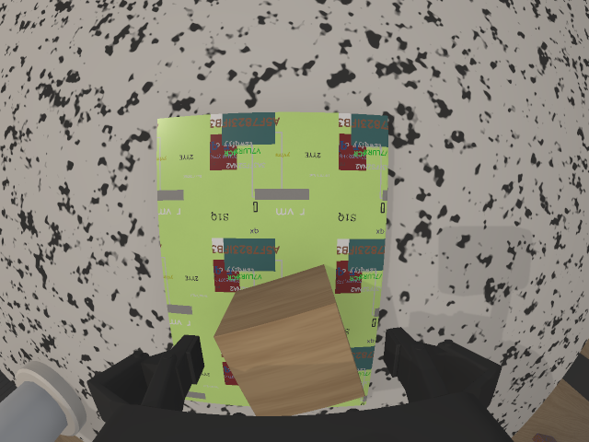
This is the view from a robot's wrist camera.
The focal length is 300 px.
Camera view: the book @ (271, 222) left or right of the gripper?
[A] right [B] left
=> B
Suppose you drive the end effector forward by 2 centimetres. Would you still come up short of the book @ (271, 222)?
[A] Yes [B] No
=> A
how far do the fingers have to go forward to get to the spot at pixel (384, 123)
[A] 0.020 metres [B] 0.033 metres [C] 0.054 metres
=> B
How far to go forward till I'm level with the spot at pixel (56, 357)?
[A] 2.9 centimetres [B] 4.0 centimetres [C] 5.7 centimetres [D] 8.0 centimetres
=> C
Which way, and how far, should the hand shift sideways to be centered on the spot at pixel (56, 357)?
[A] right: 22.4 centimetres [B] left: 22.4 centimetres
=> B
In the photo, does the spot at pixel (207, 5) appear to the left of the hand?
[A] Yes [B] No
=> A
